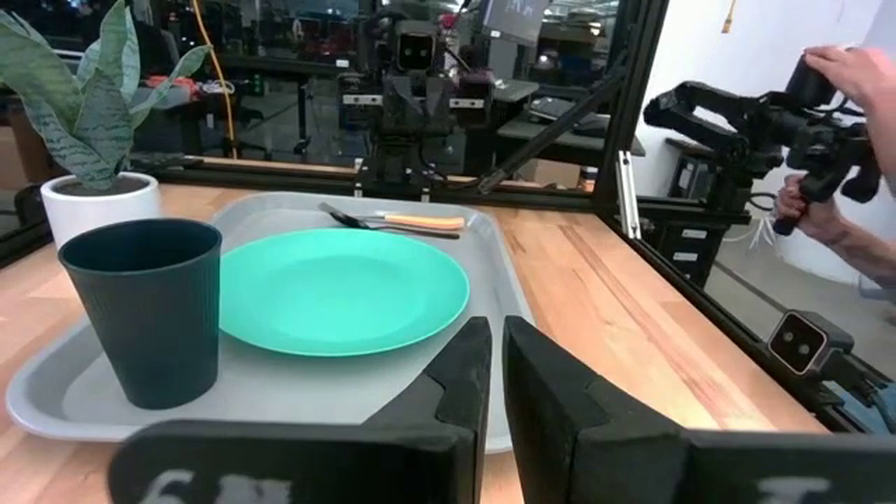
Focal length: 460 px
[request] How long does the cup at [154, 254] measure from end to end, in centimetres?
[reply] around 12.2 cm
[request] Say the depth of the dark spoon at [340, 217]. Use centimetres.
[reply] around 63.2 cm
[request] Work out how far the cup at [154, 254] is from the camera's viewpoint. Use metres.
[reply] around 0.299 m
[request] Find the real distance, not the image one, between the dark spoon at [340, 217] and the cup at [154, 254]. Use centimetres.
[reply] around 34.0 cm
